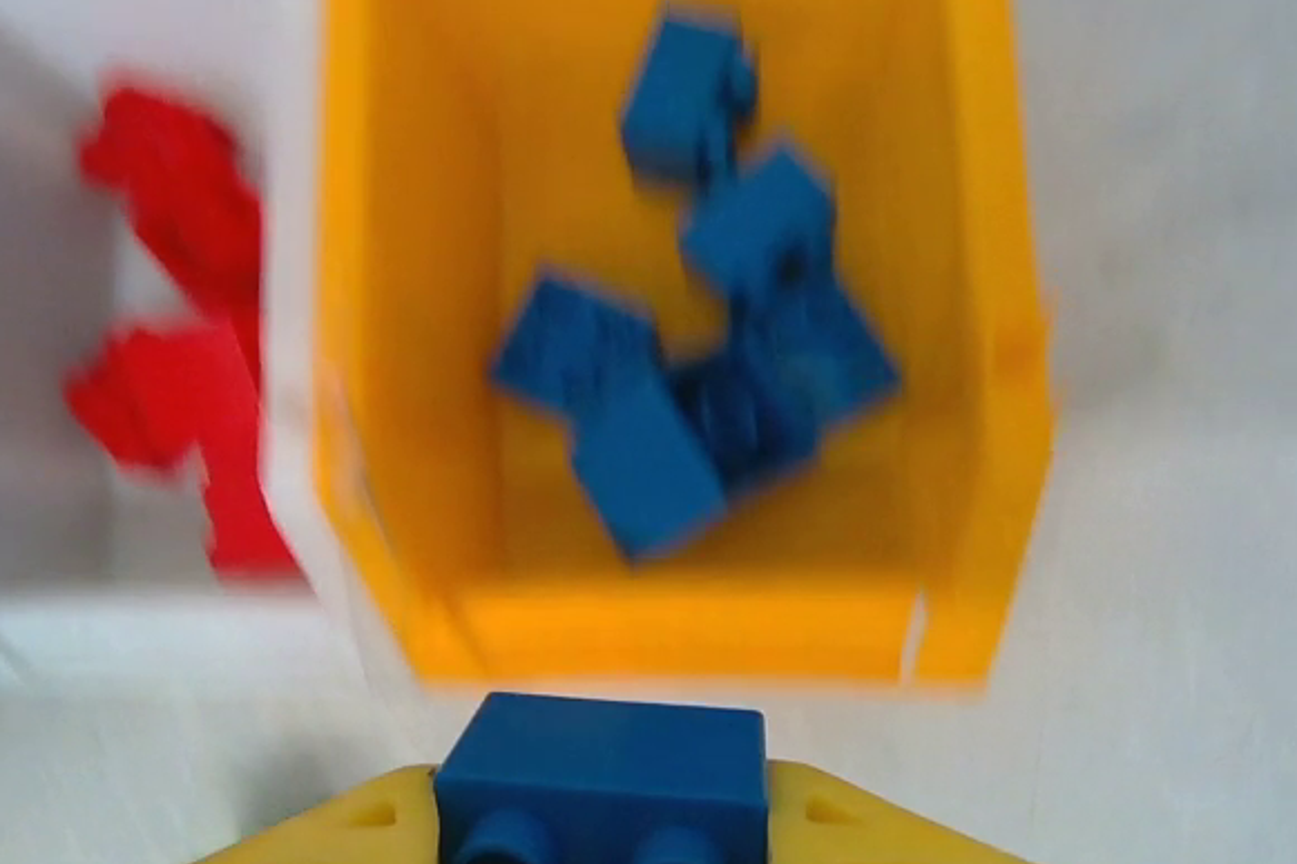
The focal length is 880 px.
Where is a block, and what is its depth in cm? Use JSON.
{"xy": [601, 822], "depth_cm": 7.5}
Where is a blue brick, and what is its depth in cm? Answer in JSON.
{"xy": [577, 342], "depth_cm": 20.6}
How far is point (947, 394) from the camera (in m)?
0.155
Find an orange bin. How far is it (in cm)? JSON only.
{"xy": [481, 72], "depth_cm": 22.0}
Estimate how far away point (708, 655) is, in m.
0.180
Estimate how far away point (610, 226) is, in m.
0.228
